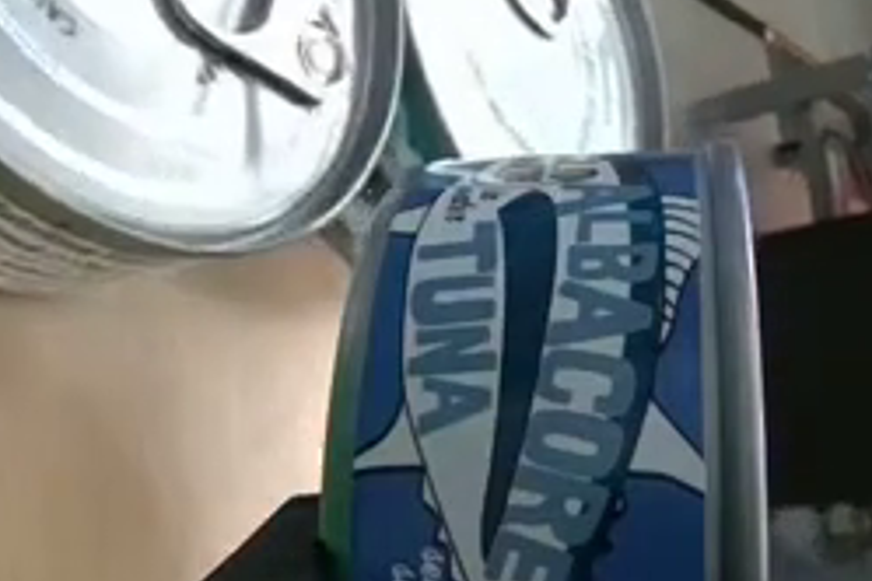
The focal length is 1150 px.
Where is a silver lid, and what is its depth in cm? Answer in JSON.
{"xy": [530, 15], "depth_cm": 19.6}
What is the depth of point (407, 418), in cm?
9.0
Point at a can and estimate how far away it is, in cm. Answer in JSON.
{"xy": [544, 456], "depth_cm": 8.5}
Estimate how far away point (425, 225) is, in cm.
9.7
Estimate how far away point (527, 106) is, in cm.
18.9
